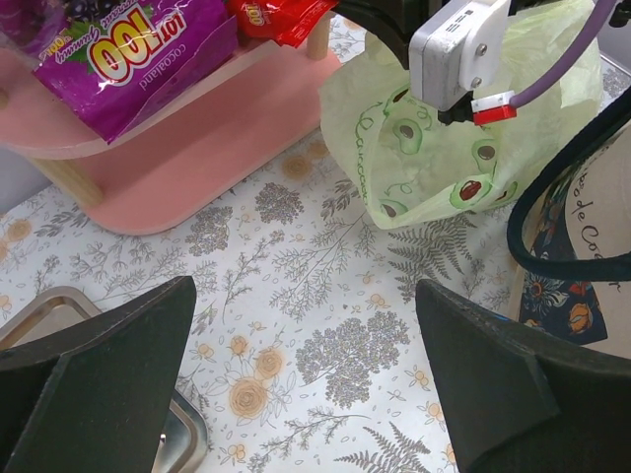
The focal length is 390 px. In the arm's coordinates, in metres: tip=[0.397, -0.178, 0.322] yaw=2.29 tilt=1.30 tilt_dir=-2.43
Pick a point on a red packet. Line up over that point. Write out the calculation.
Red packet: pixel (286, 22)
Going straight down, the gripper lands at: (297, 369)
Gap right in the picture ≈ -0.013 m
Gap up in the picture ≈ 0.211 m
Picture right, in the arm's axes = (cos(yaw), sin(yaw)) = (cos(2.29), sin(2.29)) = (-0.659, 0.752)
Picture up, in the arm's axes = (-sin(yaw), cos(yaw)) = (-0.752, -0.659)
Move = gap right * picture right + gap up * picture up = -0.013 * (-0.659, 0.752) + 0.211 * (-0.752, -0.659) = (-0.150, -0.149) m
Target = tip + move = (0.397, -0.178) + (-0.150, -0.149) = (0.247, -0.327) m
Distance to move = sqrt((-0.150)^2 + (-0.149)^2) = 0.211 m
Lined up before moving (within 0.02 m)? 0.211 >= 0.02, so no
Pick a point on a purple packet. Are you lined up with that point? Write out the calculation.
Purple packet: pixel (119, 58)
Going straight down, the gripper lands at: (297, 369)
Gap right in the picture ≈ -0.123 m
Gap up in the picture ≈ 0.169 m
Picture right, in the arm's axes = (cos(yaw), sin(yaw)) = (cos(2.29), sin(2.29)) = (-0.659, 0.752)
Picture up, in the arm's axes = (-sin(yaw), cos(yaw)) = (-0.752, -0.659)
Move = gap right * picture right + gap up * picture up = -0.123 * (-0.659, 0.752) + 0.169 * (-0.752, -0.659) = (-0.046, -0.204) m
Target = tip + move = (0.397, -0.178) + (-0.046, -0.204) = (0.351, -0.382) m
Distance to move = sqrt((-0.046)^2 + (-0.204)^2) = 0.209 m
Lined up (within 0.02 m)? 0.209 >= 0.02, so no
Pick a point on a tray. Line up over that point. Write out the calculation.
Tray: pixel (60, 307)
Going straight down, the gripper lands at: (297, 369)
Gap right in the picture ≈ -0.270 m
Gap up in the picture ≈ 0.062 m
Picture right, in the arm's axes = (cos(yaw), sin(yaw)) = (cos(2.29), sin(2.29)) = (-0.659, 0.752)
Picture up, in the arm's axes = (-sin(yaw), cos(yaw)) = (-0.752, -0.659)
Move = gap right * picture right + gap up * picture up = -0.270 * (-0.659, 0.752) + 0.062 * (-0.752, -0.659) = (0.131, -0.244) m
Target = tip + move = (0.397, -0.178) + (0.131, -0.244) = (0.528, -0.422) m
Distance to move = sqrt(0.131^2 + (-0.244)^2) = 0.277 m
Lined up before moving (within 0.02 m)? 0.277 >= 0.02, so no
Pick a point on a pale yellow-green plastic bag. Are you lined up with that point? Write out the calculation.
Pale yellow-green plastic bag: pixel (399, 143)
Going straight down, the gripper lands at: (297, 369)
Gap right in the picture ≈ 0.107 m
Gap up in the picture ≈ 0.225 m
Picture right, in the arm's axes = (cos(yaw), sin(yaw)) = (cos(2.29), sin(2.29)) = (-0.659, 0.752)
Picture up, in the arm's axes = (-sin(yaw), cos(yaw)) = (-0.752, -0.659)
Move = gap right * picture right + gap up * picture up = 0.107 * (-0.659, 0.752) + 0.225 * (-0.752, -0.659) = (-0.240, -0.068) m
Target = tip + move = (0.397, -0.178) + (-0.240, -0.068) = (0.157, -0.246) m
Distance to move = sqrt((-0.240)^2 + (-0.068)^2) = 0.249 m
Lined up (within 0.02 m)? 0.249 >= 0.02, so no
